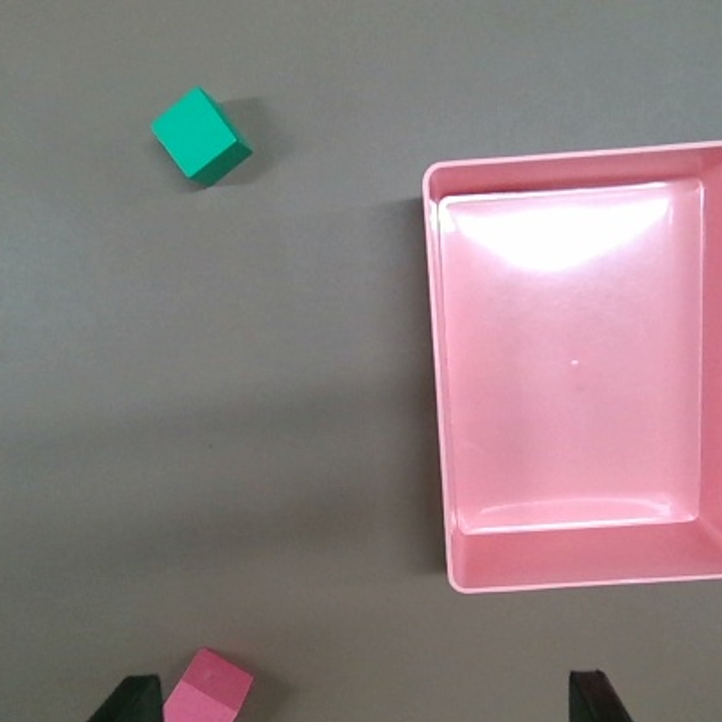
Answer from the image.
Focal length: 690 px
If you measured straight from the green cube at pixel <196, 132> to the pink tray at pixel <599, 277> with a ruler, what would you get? The estimated distance from the pink tray at pixel <599, 277> to the green cube at pixel <196, 132> is 13.4 inches.
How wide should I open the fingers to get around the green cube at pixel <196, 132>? To grasp the green cube at pixel <196, 132>, the gripper must open about 2.0 inches.
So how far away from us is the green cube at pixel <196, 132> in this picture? The camera is separated from the green cube at pixel <196, 132> by 20.4 inches.
